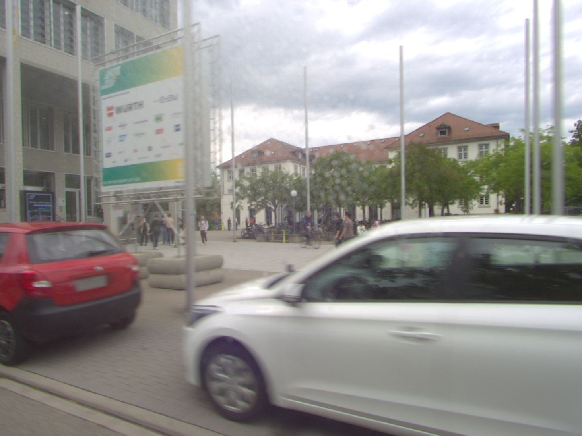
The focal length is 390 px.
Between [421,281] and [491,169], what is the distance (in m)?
22.5

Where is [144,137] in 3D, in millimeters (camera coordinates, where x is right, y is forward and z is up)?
(-3453, 9041, 1820)

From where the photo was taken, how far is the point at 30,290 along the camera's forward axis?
3.94 m

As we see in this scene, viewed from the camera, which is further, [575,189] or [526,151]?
[575,189]

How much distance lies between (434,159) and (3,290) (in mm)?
24189

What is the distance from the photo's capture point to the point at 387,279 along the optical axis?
12.4ft

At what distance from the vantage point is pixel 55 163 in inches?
997

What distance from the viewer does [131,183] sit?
30.3ft

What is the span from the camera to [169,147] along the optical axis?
866 centimetres

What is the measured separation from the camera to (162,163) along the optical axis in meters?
8.75

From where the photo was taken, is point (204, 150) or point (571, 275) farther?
point (204, 150)

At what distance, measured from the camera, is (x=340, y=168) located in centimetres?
2794

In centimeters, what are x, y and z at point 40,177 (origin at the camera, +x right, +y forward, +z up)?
(-1961, 2966, 304)

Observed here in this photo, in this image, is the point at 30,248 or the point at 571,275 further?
the point at 30,248

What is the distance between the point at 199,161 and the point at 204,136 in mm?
575

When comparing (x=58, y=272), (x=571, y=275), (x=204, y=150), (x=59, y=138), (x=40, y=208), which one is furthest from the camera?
(x=59, y=138)

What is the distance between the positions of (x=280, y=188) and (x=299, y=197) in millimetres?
1565

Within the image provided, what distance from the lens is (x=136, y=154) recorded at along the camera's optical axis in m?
9.16

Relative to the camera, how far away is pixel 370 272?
3.66m

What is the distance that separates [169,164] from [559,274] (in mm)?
7496

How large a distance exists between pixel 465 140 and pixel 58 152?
4794 cm

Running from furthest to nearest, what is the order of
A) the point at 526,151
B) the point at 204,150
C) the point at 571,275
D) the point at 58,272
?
the point at 526,151 > the point at 204,150 > the point at 58,272 > the point at 571,275

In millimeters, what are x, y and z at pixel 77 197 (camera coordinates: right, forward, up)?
(-15237, 27084, 1447)
